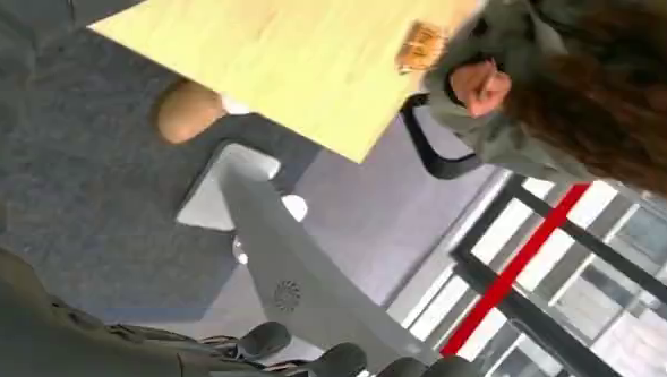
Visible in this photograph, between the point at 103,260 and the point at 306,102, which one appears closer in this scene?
the point at 306,102

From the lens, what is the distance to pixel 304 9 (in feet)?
1.677

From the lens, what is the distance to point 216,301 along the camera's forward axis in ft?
6.858

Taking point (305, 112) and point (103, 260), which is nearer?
point (305, 112)

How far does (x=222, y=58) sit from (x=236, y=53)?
15mm

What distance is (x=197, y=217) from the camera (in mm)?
1628

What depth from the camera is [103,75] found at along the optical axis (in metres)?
1.181

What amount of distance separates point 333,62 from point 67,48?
796mm

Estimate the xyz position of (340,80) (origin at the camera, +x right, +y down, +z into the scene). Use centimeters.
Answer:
(0.8, -13.4, 61.6)

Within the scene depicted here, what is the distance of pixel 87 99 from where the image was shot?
1198mm

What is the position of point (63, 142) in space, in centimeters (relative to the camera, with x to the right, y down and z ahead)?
(-68.1, -11.7, 123.2)

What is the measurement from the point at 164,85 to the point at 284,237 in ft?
1.680

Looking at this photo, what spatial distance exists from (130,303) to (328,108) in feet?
4.735

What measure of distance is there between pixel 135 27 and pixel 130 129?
39.05 inches

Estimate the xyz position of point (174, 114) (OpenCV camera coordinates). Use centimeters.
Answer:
(-42.1, -19.5, 130.5)

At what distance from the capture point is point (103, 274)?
1.590m

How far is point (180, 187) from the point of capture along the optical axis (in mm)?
1556

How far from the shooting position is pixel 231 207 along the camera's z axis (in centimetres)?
146.5

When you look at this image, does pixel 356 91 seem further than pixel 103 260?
No

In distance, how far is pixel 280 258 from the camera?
1.309 m

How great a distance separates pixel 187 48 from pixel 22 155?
0.972 m
